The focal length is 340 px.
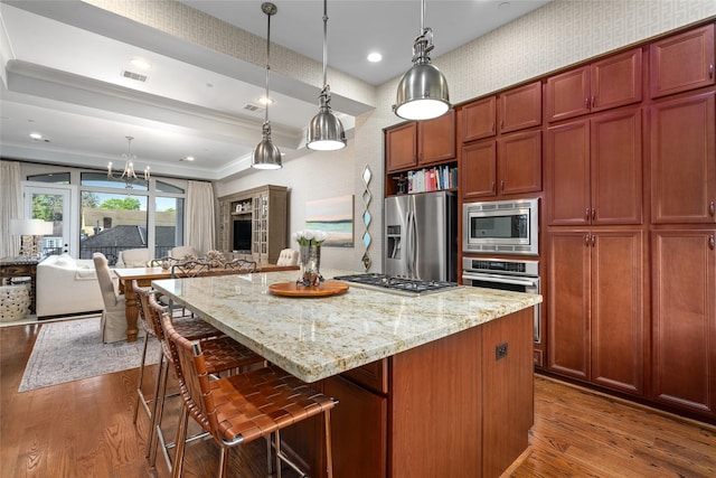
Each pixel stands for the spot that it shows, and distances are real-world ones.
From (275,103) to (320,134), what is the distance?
278cm

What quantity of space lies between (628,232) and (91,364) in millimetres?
4605

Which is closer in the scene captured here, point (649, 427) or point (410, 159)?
point (649, 427)

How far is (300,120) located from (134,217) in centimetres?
567

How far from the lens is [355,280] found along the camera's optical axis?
225cm

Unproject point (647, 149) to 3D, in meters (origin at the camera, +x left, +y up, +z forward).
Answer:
(-1.92, 0.59, 2.25)

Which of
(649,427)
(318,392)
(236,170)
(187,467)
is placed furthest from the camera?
(236,170)

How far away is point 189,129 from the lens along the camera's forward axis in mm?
4953

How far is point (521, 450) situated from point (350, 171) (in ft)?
13.8

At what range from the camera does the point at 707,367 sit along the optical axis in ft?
6.71

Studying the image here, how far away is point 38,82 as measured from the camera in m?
3.71

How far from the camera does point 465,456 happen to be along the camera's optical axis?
138 centimetres

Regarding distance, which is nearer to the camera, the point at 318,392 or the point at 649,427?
the point at 318,392

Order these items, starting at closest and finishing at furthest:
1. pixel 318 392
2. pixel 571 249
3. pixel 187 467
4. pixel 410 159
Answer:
pixel 318 392 → pixel 187 467 → pixel 571 249 → pixel 410 159

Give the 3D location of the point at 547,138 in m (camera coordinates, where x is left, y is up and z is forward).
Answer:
(-1.52, 0.81, 2.72)

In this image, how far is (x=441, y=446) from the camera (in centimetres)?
127

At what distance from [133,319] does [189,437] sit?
2.47m

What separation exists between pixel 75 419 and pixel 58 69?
3.60 meters

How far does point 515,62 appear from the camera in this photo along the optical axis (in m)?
2.90

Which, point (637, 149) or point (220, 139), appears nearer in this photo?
point (637, 149)

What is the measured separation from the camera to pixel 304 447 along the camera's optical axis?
1.56 meters

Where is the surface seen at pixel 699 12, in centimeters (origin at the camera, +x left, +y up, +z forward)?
(-206, 136, 204)

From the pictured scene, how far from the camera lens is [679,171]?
2125 mm
